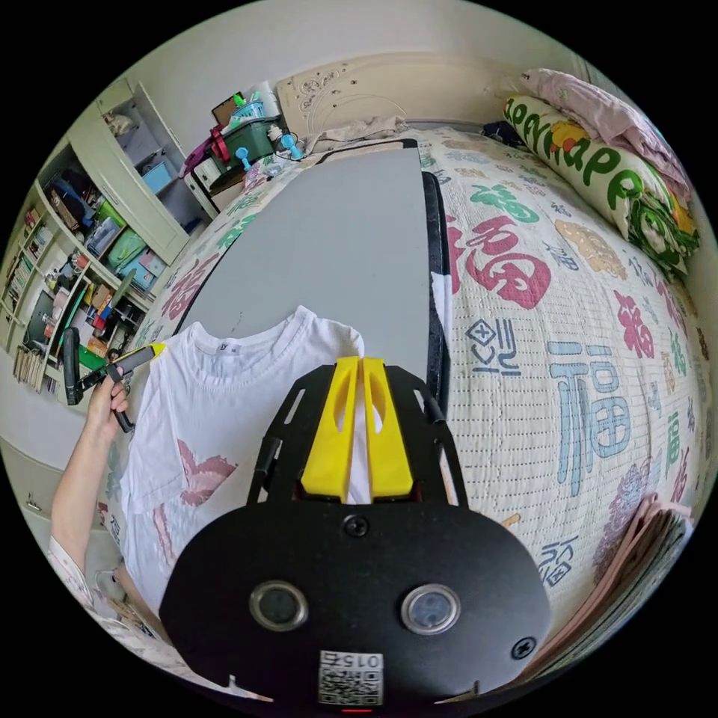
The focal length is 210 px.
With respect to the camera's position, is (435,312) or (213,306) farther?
(213,306)

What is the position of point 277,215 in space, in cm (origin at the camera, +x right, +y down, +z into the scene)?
(-23.9, -44.2, 50.3)

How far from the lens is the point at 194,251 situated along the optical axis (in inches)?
26.01

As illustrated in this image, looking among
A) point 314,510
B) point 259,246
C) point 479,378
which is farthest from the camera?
point 259,246

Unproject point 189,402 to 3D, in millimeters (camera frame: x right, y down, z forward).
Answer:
(-292, 58, 294)

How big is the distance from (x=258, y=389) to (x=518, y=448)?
322mm

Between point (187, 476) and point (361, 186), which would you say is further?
point (361, 186)

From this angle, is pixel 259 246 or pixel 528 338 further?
pixel 259 246

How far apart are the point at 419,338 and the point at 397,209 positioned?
31.8cm

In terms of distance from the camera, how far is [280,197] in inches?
23.01

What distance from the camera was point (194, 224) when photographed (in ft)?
6.195

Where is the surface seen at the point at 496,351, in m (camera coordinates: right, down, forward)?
(0.161, -0.019, 0.223)

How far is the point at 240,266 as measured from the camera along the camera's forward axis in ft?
1.387

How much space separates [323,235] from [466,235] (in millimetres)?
275

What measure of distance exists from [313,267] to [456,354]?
0.273 metres

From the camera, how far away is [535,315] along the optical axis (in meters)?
0.228

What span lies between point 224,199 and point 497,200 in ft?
6.550

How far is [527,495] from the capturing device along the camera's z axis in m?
0.158

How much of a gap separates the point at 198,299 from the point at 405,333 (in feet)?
1.653

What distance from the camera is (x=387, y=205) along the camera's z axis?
0.383 metres

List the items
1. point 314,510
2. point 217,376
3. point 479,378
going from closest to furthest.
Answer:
point 314,510 → point 479,378 → point 217,376

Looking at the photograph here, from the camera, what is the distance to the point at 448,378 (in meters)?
0.222

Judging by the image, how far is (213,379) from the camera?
29.8 centimetres
